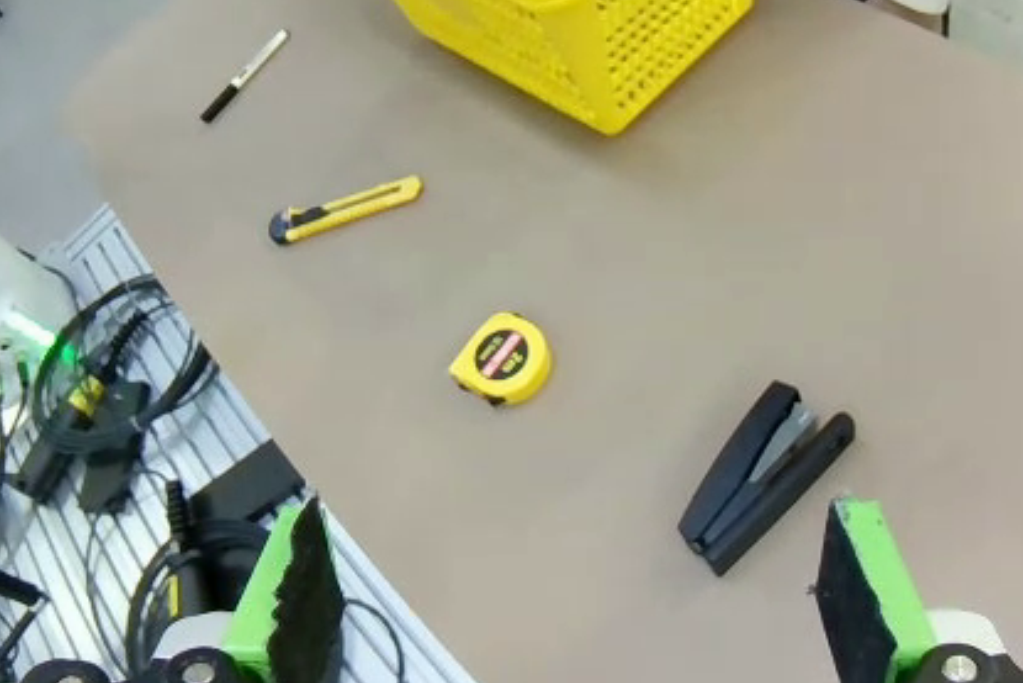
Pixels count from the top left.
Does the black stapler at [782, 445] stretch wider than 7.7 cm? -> No
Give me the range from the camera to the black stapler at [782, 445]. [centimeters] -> 51.3 cm
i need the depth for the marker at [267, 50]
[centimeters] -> 93.4 cm
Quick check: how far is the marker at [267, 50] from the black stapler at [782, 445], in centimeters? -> 70.5 cm
